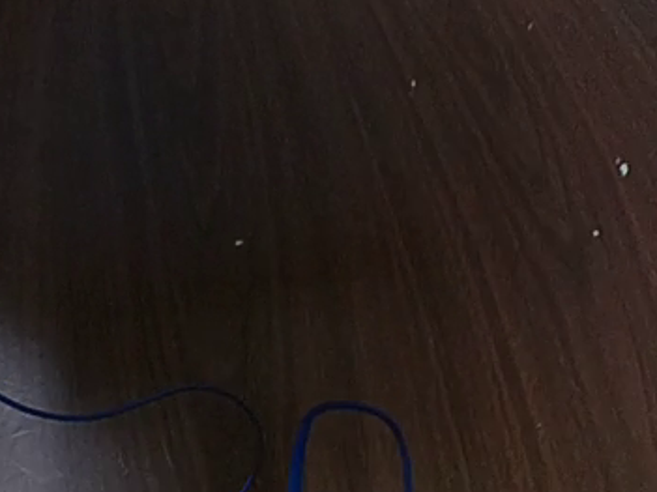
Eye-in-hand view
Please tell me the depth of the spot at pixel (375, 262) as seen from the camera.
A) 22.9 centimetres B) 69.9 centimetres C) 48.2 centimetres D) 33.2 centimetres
D
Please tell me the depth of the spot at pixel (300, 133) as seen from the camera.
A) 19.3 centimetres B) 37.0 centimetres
B
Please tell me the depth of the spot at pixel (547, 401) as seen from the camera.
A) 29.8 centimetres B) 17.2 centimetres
A
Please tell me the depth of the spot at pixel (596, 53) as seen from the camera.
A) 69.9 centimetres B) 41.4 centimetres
B
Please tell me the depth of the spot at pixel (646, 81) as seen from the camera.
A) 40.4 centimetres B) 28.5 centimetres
A
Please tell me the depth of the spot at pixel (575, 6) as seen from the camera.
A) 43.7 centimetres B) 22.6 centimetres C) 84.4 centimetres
A
